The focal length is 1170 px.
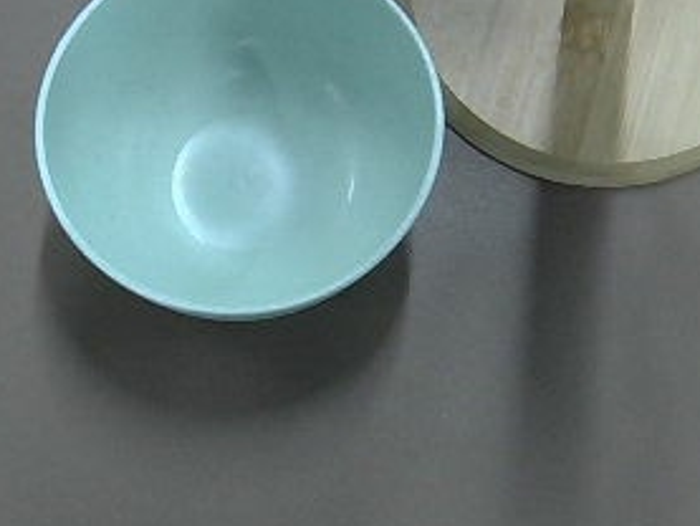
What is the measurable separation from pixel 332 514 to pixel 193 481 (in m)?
0.050

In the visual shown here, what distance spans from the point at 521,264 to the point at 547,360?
3.6cm

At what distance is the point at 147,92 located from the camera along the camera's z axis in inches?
16.40

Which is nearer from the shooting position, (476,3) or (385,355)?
(385,355)

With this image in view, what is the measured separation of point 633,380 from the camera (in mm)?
420

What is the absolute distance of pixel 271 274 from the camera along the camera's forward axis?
40.7cm

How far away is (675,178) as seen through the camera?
1.456ft

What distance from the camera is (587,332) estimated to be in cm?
42.5

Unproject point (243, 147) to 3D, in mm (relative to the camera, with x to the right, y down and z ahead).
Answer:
(-39, -42, 428)

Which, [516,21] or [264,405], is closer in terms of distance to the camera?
[264,405]

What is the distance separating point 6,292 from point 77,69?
8.8 centimetres

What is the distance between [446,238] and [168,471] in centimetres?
13.1

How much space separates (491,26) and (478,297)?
10.1 centimetres

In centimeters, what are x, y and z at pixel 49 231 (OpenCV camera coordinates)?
(-11.2, -1.2, 42.7)

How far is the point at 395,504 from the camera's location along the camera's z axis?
15.84 inches

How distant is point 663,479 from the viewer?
41.0 cm

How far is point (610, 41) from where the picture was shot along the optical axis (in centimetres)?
44.5

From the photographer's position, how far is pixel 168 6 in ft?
1.341

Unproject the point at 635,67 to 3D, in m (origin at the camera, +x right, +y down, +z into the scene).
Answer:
(0.102, -0.071, 0.443)

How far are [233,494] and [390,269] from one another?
0.099 meters
